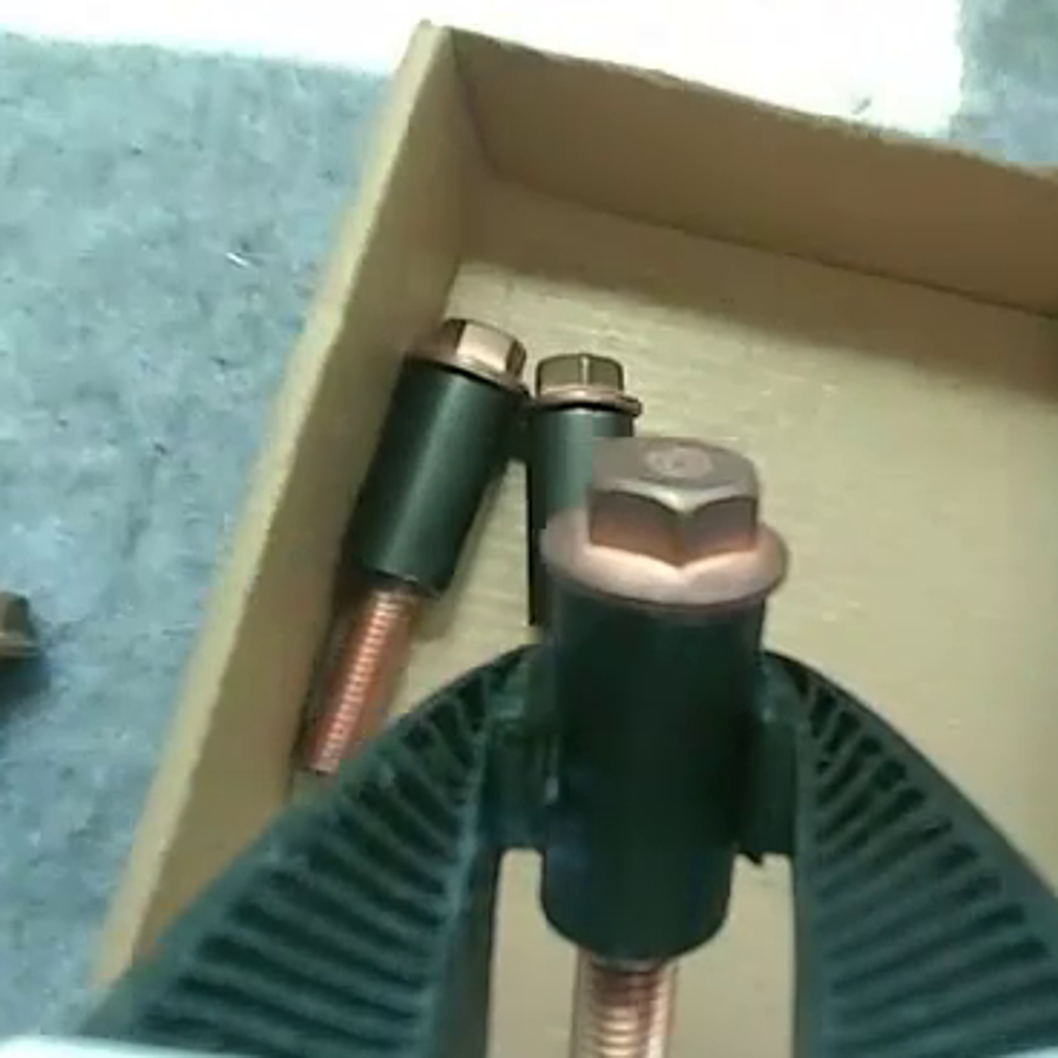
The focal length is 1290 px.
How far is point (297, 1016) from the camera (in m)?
0.080
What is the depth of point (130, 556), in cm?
21.6
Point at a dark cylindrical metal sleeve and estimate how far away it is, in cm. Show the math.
Pixel: (444, 444)
Opposite edges: (401, 578), (466, 373)
Span in the image = sqrt((466 - 401)^2 + (578 - 373)^2) = 215 px
Real span ≈ 3.5 cm
Depth = focal length * real span / span in the image = 1290 * 3.5 / 215 = 21.0 cm
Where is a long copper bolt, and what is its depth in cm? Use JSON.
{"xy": [616, 1039], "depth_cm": 12.6}
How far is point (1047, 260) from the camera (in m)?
0.224
